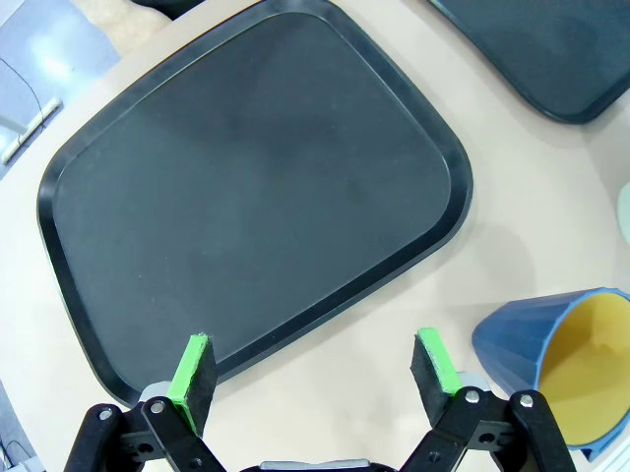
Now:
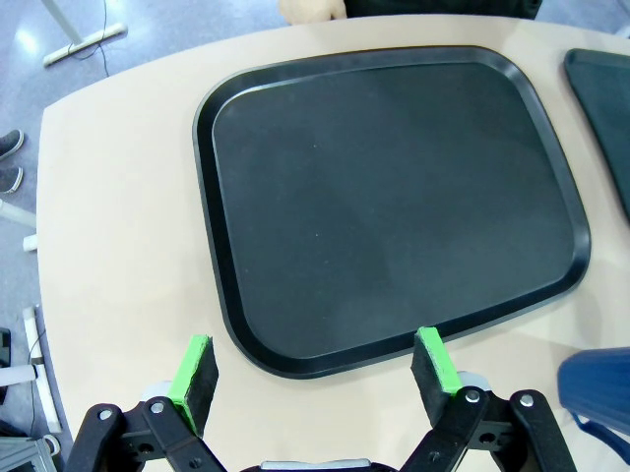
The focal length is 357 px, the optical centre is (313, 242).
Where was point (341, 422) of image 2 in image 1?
[217, 442]
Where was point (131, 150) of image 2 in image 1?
[14, 251]
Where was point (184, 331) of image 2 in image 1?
[83, 387]
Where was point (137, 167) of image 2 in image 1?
[21, 264]
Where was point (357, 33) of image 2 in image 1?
[145, 57]
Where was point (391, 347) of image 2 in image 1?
[227, 366]
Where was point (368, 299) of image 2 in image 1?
[196, 322]
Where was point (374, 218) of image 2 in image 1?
[180, 241]
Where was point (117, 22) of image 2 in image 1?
[50, 98]
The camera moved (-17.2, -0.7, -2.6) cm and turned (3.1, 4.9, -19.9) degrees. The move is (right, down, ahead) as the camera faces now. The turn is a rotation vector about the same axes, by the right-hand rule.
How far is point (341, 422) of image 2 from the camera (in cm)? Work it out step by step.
Same point in image 1: (217, 442)
Lens distortion: too large to triangulate
Depth ≈ 25.6 cm
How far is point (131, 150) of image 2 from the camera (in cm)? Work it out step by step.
Same point in image 1: (14, 251)
Lens distortion: too large to triangulate
Depth ≈ 29.2 cm
